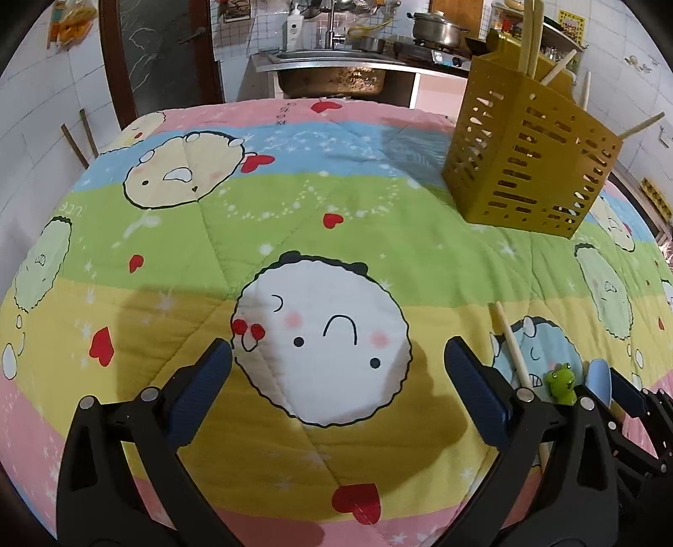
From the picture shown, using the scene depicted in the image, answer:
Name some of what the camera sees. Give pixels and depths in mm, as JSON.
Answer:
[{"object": "quilt", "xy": [260, 202], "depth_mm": 184}]

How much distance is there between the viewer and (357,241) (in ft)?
0.548

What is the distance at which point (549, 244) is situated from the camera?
0.591 ft

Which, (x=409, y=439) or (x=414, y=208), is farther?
(x=414, y=208)

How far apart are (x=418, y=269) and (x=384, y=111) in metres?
0.255

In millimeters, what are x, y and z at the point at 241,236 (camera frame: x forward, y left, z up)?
(164, 63, 21)

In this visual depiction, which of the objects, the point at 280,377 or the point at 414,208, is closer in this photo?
the point at 280,377

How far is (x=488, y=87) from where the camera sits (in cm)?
13.1

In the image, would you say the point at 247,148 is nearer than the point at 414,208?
No

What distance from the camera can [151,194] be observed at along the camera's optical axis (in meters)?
0.184

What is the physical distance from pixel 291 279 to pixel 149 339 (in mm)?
92

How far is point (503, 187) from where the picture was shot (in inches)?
6.42

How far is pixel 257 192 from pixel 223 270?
75 mm

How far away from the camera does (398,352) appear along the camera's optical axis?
0.126 m

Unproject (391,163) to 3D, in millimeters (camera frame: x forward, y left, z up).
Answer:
(222, -51, 95)

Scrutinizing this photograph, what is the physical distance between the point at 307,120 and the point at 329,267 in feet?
0.700

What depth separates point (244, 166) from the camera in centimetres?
21.2

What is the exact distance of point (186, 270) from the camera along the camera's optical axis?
0.473ft
